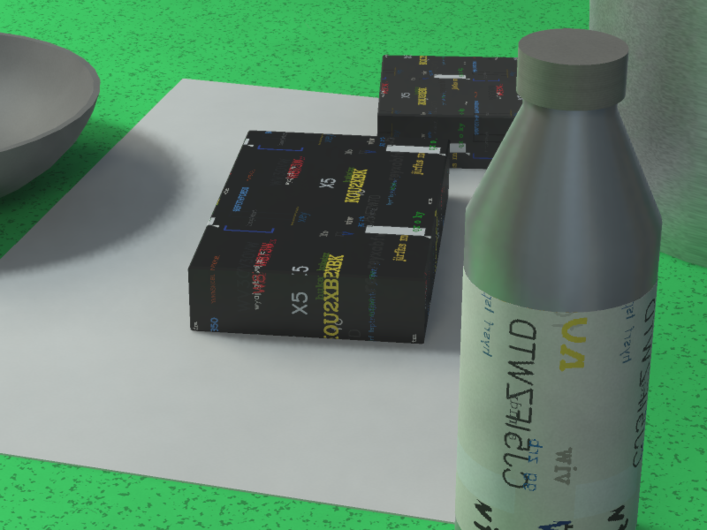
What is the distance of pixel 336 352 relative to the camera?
2.265 ft

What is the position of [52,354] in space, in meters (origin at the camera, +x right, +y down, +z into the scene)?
(-0.112, 0.033, 0.688)

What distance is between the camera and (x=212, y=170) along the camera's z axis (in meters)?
0.84

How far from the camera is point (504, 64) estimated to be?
2.942 feet

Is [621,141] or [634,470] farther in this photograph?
[634,470]

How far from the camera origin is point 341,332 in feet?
2.29

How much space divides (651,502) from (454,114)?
0.28 m

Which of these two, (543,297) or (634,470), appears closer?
(543,297)

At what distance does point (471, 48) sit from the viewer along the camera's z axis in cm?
100.0

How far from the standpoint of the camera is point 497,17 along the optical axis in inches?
41.21

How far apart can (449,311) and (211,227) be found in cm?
9.9

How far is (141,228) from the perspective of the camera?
0.79 metres

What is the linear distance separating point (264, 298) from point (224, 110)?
0.777 ft

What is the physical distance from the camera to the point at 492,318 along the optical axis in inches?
20.41

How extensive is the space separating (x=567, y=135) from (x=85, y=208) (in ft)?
1.16

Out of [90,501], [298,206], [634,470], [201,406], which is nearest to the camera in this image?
[634,470]

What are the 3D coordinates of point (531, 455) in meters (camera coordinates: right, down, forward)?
(0.051, 0.054, 0.529)
